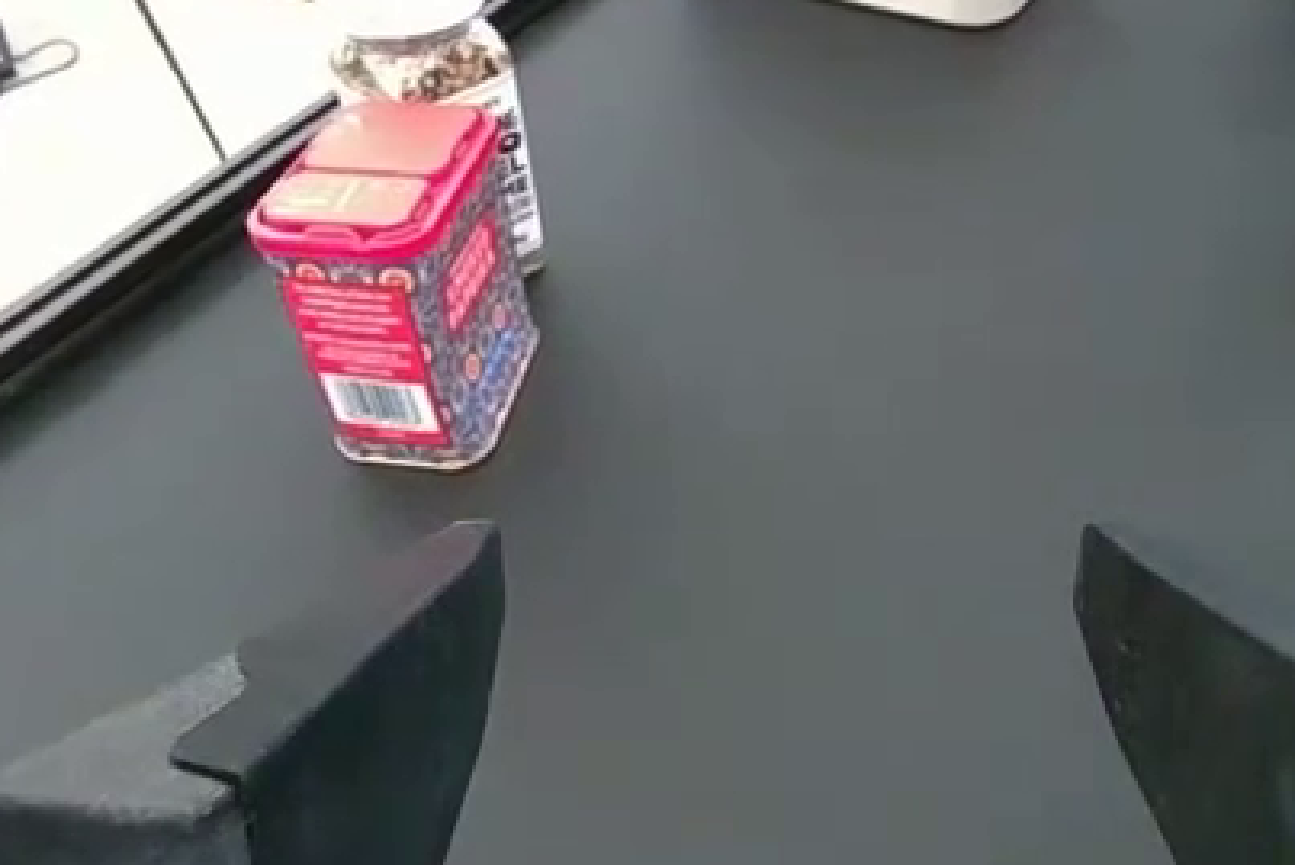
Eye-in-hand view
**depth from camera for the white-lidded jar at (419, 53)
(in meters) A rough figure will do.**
0.29 meters

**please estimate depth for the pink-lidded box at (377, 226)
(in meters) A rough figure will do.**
0.24 meters

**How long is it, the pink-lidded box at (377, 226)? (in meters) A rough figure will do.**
0.10 meters

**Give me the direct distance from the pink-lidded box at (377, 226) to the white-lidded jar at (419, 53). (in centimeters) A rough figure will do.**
7 centimeters

